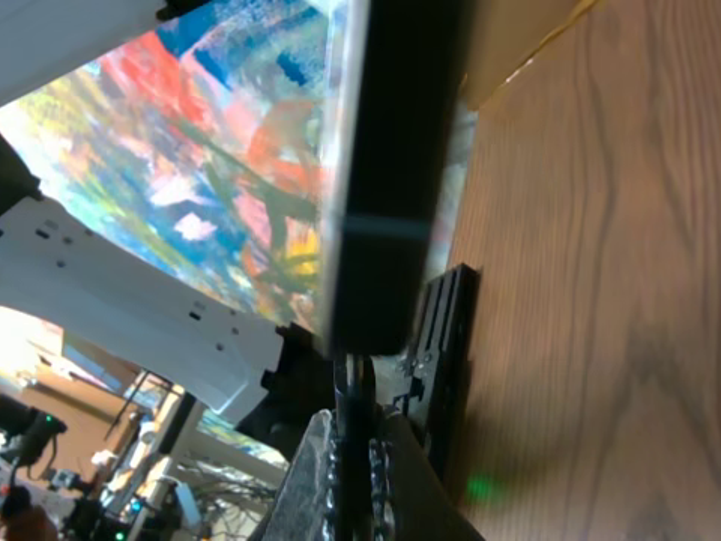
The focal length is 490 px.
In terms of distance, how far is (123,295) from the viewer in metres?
0.30

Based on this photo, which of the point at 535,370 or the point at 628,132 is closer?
the point at 535,370

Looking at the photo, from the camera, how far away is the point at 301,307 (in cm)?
148.0

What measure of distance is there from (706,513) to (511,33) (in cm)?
62.1

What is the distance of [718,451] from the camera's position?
239 mm

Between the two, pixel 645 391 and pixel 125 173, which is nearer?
pixel 645 391

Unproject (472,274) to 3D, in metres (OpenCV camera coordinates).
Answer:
(0.116, 0.004, 0.510)

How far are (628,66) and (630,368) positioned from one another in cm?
31.9

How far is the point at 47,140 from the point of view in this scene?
116.7cm

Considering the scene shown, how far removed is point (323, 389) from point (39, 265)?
200 mm

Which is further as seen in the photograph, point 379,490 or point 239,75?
point 239,75

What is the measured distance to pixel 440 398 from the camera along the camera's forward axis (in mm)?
421

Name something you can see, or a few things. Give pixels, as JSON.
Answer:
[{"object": "thin black plug", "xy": [350, 394]}]

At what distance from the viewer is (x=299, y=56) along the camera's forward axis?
806 millimetres

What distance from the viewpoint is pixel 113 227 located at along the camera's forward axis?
139.4cm

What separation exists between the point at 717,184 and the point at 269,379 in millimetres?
321

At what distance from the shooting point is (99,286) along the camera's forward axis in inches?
11.60

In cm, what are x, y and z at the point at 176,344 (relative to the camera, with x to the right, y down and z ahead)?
(-11.9, 4.8, 31.1)
